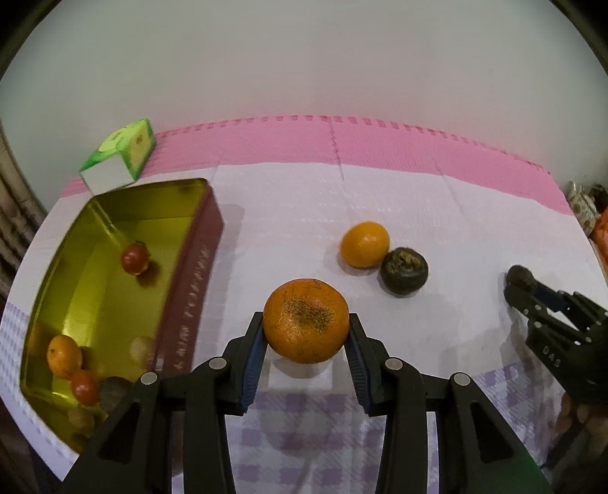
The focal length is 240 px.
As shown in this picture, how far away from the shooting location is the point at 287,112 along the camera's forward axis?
14.60 inches

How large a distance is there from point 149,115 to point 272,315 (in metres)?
0.49

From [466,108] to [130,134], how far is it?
59.4 cm

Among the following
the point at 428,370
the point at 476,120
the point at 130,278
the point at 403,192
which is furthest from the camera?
the point at 476,120

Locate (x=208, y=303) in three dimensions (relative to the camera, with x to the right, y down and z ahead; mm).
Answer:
(-75, 43, 170)

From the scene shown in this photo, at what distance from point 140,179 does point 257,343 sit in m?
0.34

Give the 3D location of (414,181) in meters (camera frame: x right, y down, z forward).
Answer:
(0.137, -0.083, 0.264)

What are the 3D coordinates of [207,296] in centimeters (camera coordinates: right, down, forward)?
(-7.7, 3.9, 17.4)

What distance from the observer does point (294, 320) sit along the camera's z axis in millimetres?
96

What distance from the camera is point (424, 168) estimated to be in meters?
0.28

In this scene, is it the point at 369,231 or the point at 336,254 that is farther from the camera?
the point at 336,254

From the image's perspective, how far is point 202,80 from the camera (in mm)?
312

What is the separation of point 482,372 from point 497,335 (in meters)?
0.04

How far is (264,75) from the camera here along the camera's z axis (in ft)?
1.04

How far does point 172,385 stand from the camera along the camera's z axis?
0.07m

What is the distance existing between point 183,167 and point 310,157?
0.18 metres

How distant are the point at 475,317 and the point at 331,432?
148 millimetres

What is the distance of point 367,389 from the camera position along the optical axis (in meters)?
0.07

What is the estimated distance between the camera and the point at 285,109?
0.37 meters

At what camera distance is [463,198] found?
251 millimetres

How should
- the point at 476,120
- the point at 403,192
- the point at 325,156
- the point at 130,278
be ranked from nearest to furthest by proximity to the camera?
the point at 130,278, the point at 403,192, the point at 325,156, the point at 476,120

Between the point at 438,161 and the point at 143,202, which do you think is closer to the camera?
the point at 143,202

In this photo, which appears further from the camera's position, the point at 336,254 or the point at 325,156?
the point at 325,156
